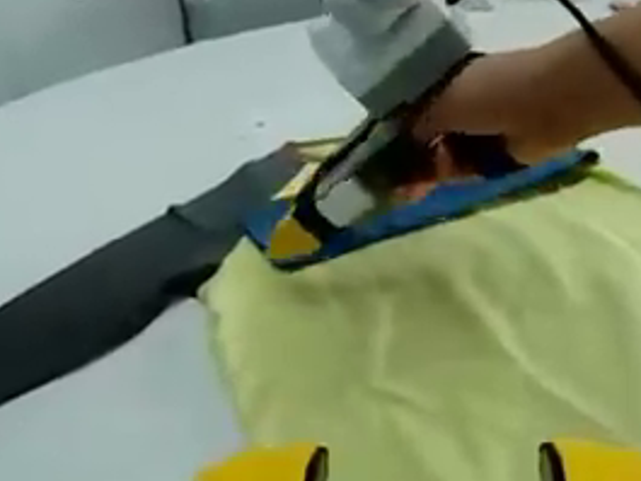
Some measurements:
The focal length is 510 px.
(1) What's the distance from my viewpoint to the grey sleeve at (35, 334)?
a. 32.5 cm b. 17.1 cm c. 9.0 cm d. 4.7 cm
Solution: a. 32.5 cm
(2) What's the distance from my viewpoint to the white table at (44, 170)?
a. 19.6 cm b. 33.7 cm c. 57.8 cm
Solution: c. 57.8 cm
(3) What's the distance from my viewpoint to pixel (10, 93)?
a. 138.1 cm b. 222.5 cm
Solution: b. 222.5 cm
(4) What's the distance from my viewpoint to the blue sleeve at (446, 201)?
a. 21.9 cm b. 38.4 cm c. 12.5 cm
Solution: b. 38.4 cm
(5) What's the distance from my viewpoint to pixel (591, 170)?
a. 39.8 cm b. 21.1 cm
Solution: a. 39.8 cm
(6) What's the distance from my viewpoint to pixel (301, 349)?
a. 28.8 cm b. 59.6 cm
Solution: a. 28.8 cm
